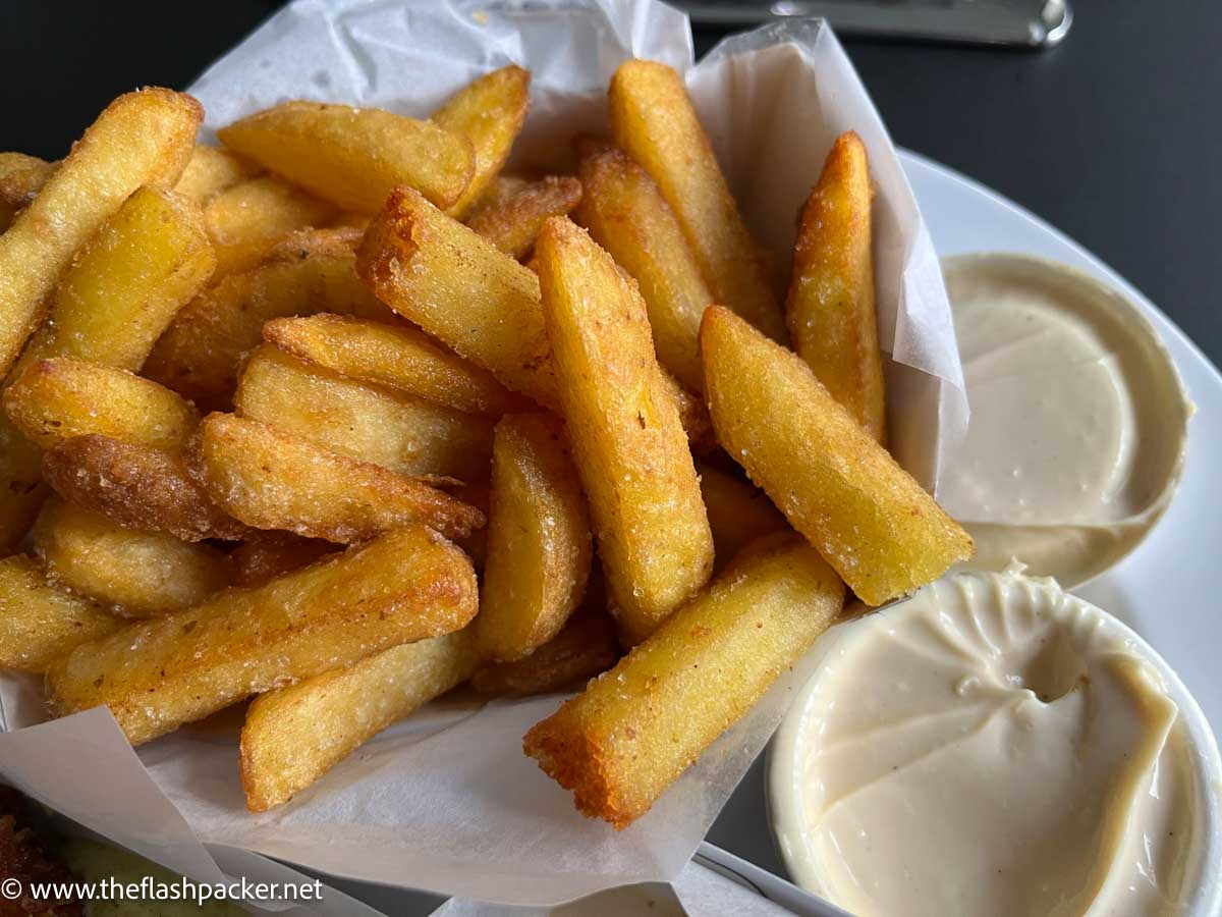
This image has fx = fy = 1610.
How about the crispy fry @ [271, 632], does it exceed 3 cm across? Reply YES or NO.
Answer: NO
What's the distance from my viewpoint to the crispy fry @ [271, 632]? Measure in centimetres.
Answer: ~25.5 cm
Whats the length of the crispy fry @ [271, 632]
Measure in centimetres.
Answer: ~7.0 cm
